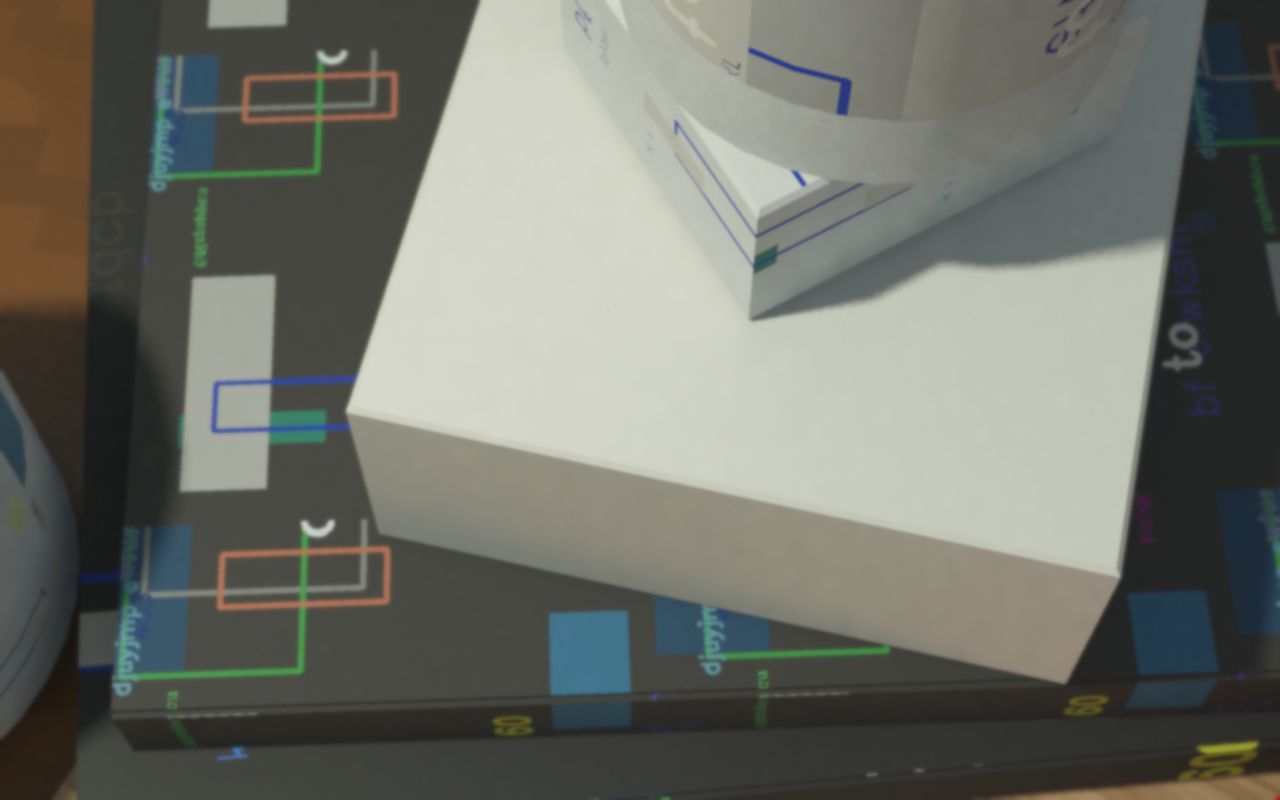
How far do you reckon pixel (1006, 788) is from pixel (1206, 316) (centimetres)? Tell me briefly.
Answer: ~8.2 centimeters
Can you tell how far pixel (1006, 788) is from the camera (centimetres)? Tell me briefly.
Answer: Maybe 35.1 centimeters.
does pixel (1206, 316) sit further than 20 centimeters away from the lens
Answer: yes
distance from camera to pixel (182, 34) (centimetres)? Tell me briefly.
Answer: Approximately 38.2 centimeters.
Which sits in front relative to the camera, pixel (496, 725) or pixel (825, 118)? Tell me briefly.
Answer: Pixel (825, 118) is closer to the camera.
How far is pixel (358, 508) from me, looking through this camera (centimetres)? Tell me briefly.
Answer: It's 34.3 centimeters away.
